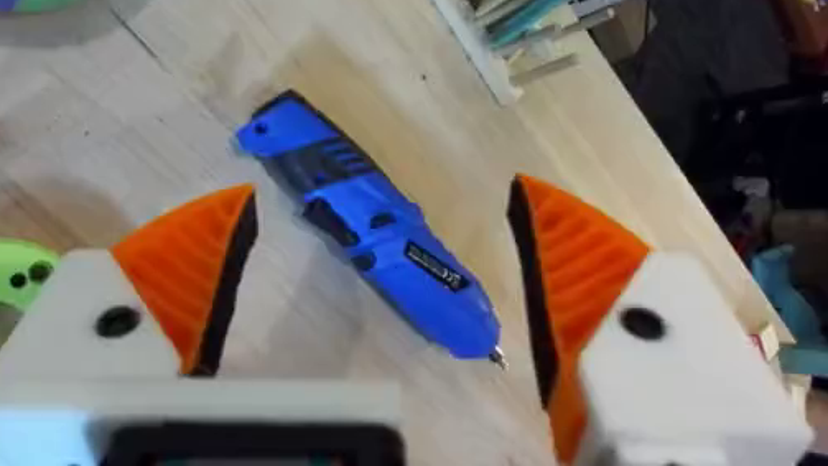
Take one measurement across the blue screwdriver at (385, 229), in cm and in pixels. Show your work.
True size ≈ 4.9 cm
Opposite edges: (351, 263), (414, 203)
Size in the image = √((414 − 351)² + (263 − 203)²) = 87 px
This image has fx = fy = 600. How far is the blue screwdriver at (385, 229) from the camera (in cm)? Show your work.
Depth = focal length × true size ÷ size in the image = 600 × 4.9 ÷ 87 = 33.8 cm
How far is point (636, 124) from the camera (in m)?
0.553
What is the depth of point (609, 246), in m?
0.145
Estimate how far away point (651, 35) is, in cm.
227.2
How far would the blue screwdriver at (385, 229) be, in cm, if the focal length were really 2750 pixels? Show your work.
Depth = focal length × true size ÷ size in the image = 2750 × 4.9 ÷ 87 = 154.9 cm
